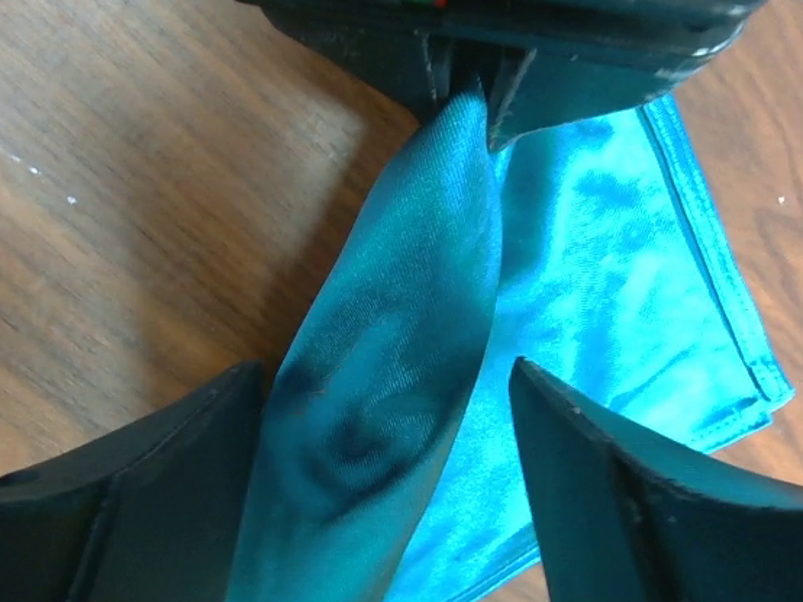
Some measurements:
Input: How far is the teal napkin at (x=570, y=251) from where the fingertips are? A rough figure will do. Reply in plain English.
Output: Close to 6 centimeters.
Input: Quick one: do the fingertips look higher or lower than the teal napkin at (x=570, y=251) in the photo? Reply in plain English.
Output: The fingertips are lower in the photo.
